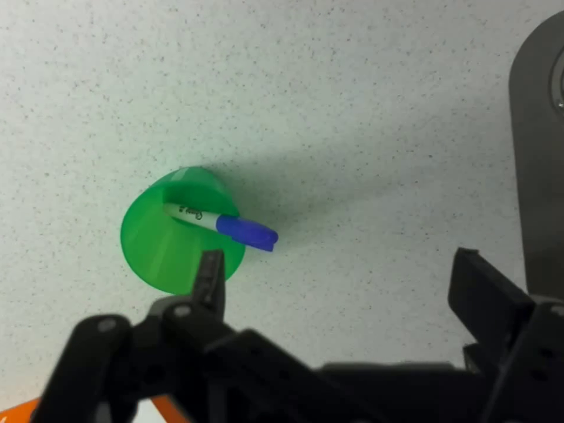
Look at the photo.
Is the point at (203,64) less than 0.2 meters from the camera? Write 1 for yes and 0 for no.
0
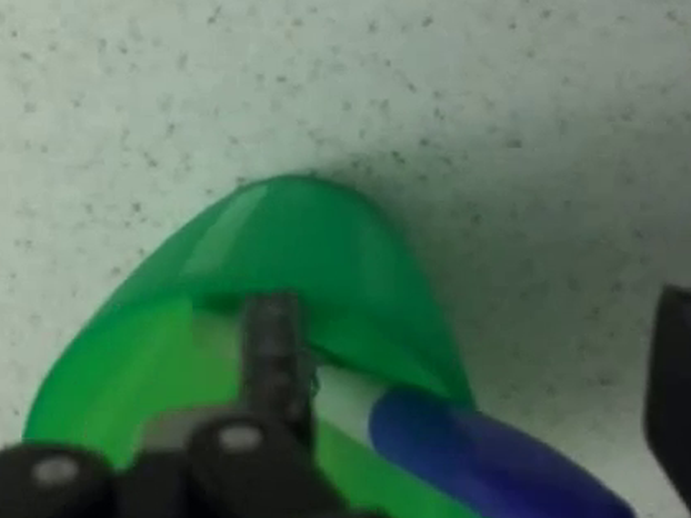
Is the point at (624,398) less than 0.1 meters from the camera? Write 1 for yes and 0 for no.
0
